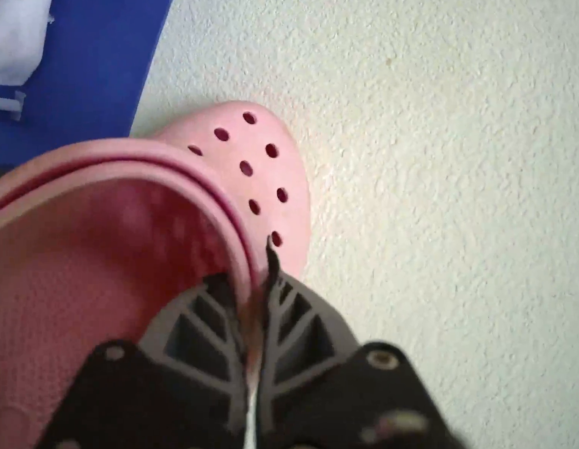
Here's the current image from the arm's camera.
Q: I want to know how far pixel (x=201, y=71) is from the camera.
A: 22.9 centimetres
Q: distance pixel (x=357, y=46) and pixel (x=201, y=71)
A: 10.1 centimetres
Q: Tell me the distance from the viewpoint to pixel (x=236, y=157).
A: 16.5 centimetres
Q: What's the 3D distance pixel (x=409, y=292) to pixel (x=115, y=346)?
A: 17.0 centimetres
